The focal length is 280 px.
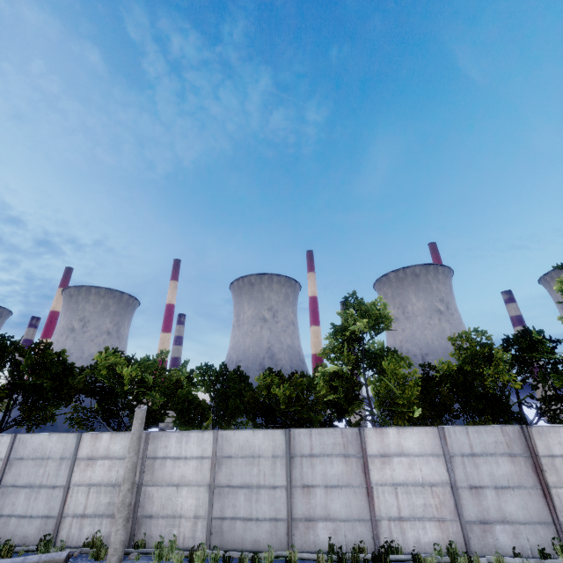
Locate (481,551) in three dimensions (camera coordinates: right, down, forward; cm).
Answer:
(645, 870, 908)

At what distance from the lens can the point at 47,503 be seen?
10961mm

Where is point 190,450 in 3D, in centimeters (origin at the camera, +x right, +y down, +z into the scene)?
(-362, 673, 1118)

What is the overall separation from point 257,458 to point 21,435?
10376mm

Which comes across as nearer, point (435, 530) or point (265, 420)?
point (435, 530)

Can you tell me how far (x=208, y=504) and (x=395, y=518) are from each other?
21.7 ft

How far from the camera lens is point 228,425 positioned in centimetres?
1672

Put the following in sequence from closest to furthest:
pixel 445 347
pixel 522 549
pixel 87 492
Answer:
pixel 522 549 → pixel 87 492 → pixel 445 347

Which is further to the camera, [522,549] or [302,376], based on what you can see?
[302,376]

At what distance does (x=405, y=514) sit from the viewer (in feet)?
31.8

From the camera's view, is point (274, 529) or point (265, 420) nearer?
point (274, 529)

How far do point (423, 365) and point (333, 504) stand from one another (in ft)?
29.6

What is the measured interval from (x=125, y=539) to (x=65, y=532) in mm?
3066

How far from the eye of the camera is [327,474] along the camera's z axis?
10.5m

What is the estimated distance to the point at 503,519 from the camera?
30.7ft

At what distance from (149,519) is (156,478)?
1.27 metres

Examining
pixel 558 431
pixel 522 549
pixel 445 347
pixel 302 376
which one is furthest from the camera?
pixel 445 347

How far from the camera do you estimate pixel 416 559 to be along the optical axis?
8812mm

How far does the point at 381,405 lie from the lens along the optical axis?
13.4 m

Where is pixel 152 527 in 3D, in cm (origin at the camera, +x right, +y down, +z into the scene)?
(-470, 897, 1027)

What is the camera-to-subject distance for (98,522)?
34.6ft

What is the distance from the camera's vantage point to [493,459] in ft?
32.9

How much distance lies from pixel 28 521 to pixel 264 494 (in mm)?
9179
